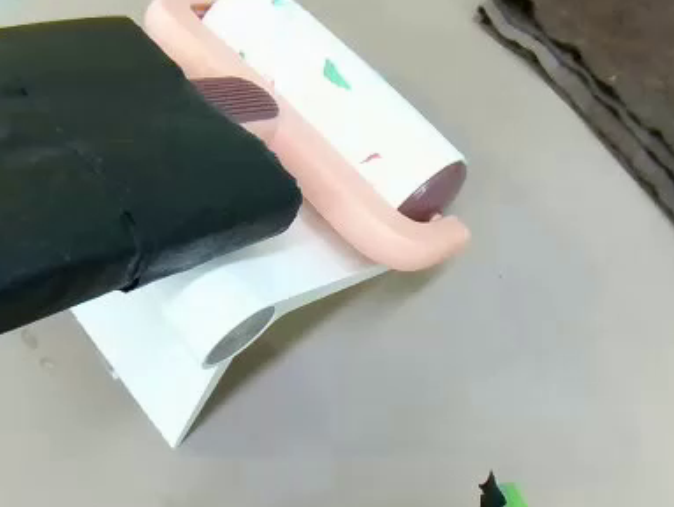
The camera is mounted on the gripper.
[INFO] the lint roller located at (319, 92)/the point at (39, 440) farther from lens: point at (39, 440)
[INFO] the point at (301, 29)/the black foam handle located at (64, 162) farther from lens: point at (301, 29)
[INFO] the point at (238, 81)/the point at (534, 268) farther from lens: point at (534, 268)
